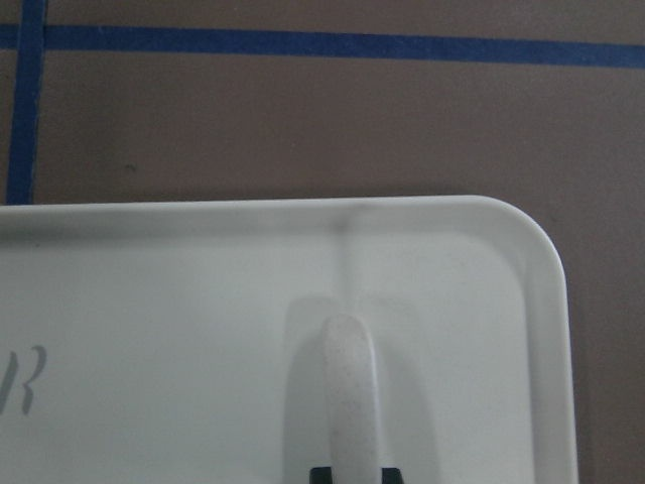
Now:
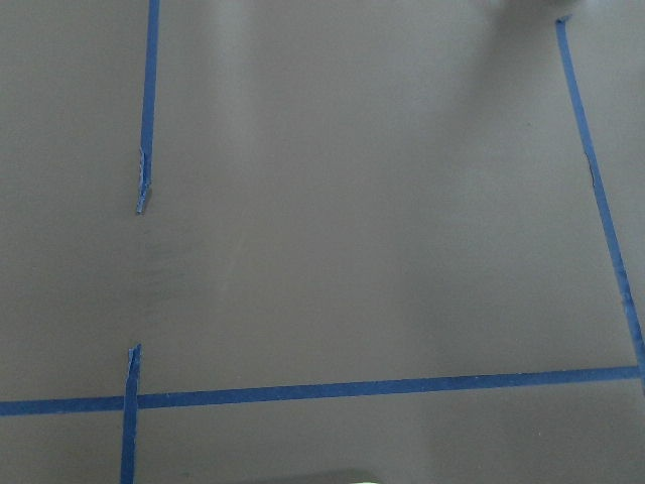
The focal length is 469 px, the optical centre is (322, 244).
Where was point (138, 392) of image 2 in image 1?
[46, 20]
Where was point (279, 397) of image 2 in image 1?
[310, 52]
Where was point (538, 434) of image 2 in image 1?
out of view
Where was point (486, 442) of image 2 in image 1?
out of view
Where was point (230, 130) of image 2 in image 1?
out of view
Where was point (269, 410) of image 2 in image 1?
[290, 73]
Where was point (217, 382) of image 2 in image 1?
[193, 15]
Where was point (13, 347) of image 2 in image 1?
out of view
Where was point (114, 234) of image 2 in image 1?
out of view
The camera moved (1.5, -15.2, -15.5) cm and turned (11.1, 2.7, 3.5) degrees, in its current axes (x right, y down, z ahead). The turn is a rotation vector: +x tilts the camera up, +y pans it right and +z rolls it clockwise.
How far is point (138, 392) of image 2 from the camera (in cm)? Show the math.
In image 1: (46, 20)
Lens distortion: small
Corrected for the turn = (46, 20) rotated by (-11.1, -2.7, -3.5) degrees = (25, 135)
Disparity in y = 135 - 392 = -257 px
Pixels from centre = 135 - 244 = -109 px
Depth = (focal length * move down - pixels from centre * move ahead) / disparity = (469 * (-15.2) - (-109) * (-15.5)) / (-257) = (-7128.8 - 1689.5) / (-257) = -8818.3 / (-257) = 34.3 cm
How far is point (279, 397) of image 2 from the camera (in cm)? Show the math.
In image 1: (310, 52)
Lens distortion: small
Corrected for the turn = (310, 52) rotated by (-11.1, -2.7, -3.5) degrees = (281, 153)
Disparity in y = 153 - 397 = -244 px
Pixels from centre = 153 - 244 = -91 px
Depth = (focal length * move down - pixels from centre * move ahead) / disparity = (469 * (-15.2) - (-91) * (-15.5)) / (-244) = (-7128.8 - 1410.5) / (-244) = -8539.3 / (-244) = 35.0 cm
